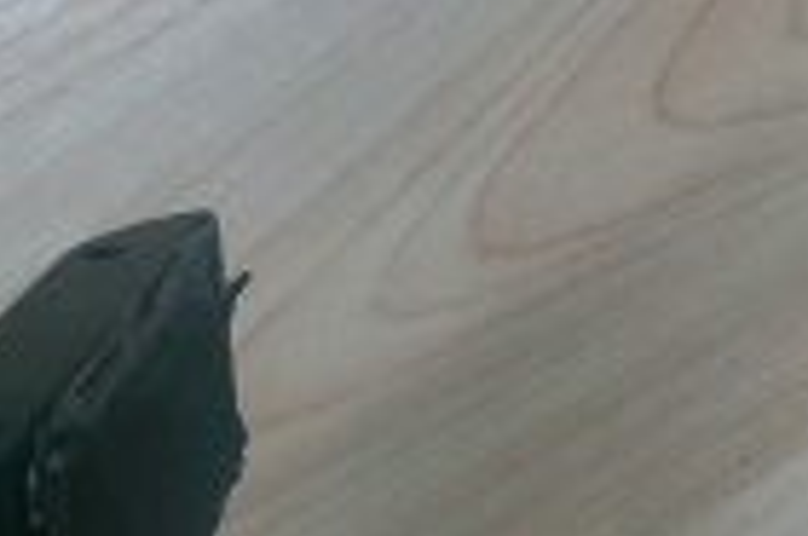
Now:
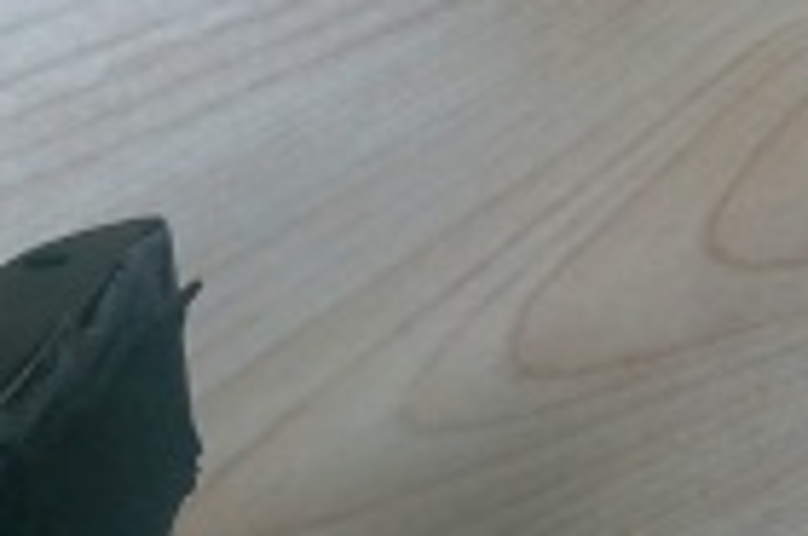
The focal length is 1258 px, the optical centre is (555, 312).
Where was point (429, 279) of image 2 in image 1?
[390, 172]
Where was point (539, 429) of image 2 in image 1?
[506, 305]
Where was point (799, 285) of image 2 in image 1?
[751, 140]
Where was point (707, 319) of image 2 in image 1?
[661, 183]
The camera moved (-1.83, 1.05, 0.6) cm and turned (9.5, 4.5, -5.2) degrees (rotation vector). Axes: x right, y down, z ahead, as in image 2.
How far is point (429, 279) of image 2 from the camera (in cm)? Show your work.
Same point in image 1: (390, 172)
Lens distortion: small
Corrected for the turn = (390, 172) rotated by (-9.5, -4.5, 5.2) degrees = (293, 362)
Shift in x = 293 − 429 = -136 px
Pixels from centre = 293 − 555 = -262 px
Depth = (focal length × move right − pixels from centre × move ahead) ÷ shift = (1258 × (-1.83) − (-262) × 0.6) ÷ (-136) = (-2302.14 − (-157.2)) ÷ (-136) = -2144.94 ÷ (-136) = 15.8 cm
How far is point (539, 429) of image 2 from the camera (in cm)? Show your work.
Same point in image 1: (506, 305)
Lens distortion: small
Corrected for the turn = (506, 305) rotated by (-9.5, -4.5, 5.2) degrees = (396, 507)
Shift in x = 396 − 539 = -143 px
Pixels from centre = 396 − 555 = -159 px
Depth = (focal length × move right − pixels from centre × move ahead) ÷ shift = (1258 × (-1.83) − (-159) × 0.6) ÷ (-143) = (-2302.14 − (-95.4)) ÷ (-143) = -2206.74 ÷ (-143) = 15.4 cm
